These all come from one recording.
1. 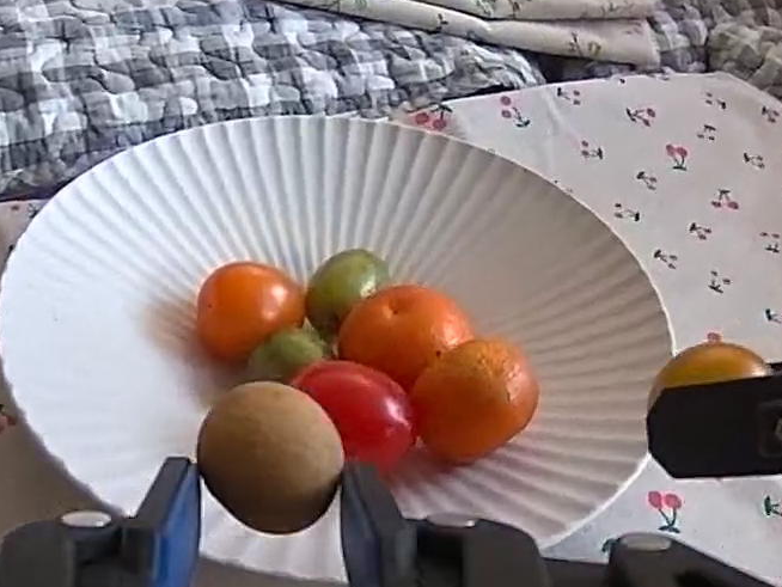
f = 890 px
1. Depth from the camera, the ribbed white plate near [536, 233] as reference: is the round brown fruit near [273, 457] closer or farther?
closer
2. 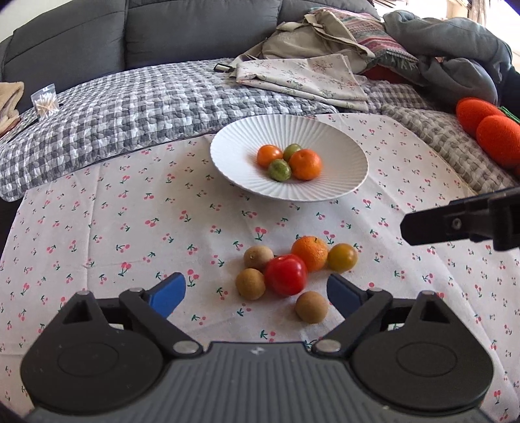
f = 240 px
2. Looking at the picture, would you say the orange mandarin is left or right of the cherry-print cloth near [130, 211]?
right
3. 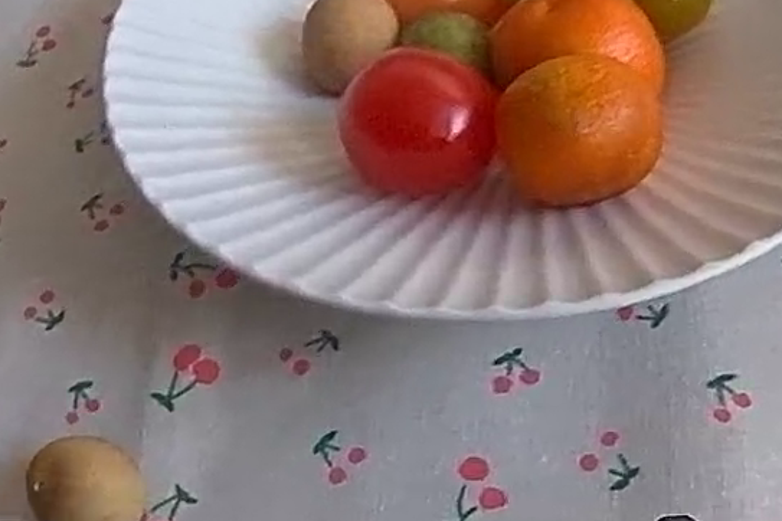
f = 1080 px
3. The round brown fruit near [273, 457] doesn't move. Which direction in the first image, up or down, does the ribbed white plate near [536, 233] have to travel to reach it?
down
